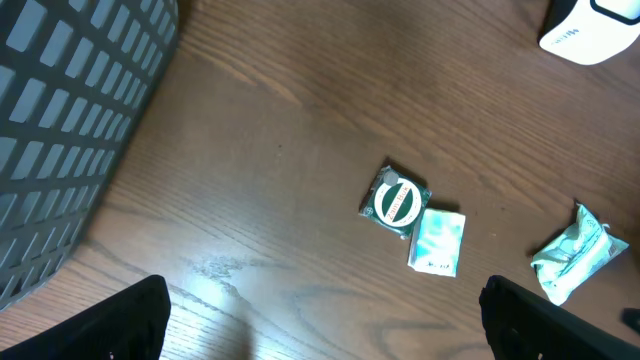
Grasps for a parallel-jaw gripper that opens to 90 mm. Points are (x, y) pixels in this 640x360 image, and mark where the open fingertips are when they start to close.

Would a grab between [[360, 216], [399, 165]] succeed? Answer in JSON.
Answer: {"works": false, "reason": "off_balance"}

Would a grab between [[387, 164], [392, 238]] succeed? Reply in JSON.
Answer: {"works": true}

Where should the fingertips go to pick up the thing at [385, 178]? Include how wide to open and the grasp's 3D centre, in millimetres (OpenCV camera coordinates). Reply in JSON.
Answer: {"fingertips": [[387, 242], [432, 185]], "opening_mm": 90, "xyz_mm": [107, 40, 397]}

